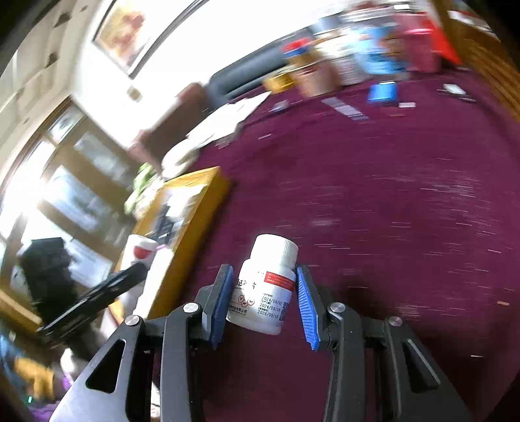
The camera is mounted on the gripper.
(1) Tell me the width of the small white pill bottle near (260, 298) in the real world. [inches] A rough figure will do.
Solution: 1 inch
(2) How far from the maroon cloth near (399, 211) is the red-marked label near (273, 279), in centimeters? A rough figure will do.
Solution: 15 centimeters
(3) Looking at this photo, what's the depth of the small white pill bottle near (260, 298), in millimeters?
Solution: 94 millimeters
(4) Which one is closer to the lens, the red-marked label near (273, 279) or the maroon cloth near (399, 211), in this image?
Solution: The red-marked label
